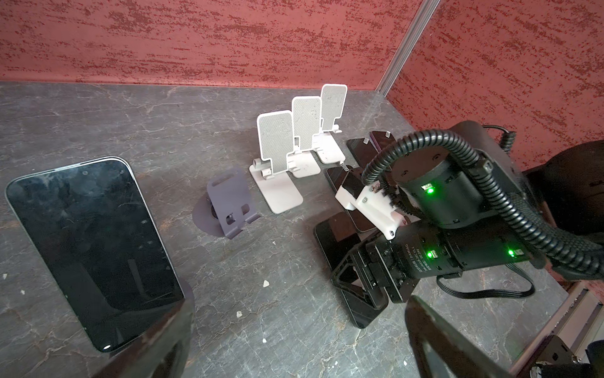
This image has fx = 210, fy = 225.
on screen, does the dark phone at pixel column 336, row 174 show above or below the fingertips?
above
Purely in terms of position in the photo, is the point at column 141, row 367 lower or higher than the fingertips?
lower
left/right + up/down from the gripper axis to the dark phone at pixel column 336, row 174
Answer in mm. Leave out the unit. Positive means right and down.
+85, +94
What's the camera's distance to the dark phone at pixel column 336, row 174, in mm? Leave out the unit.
460
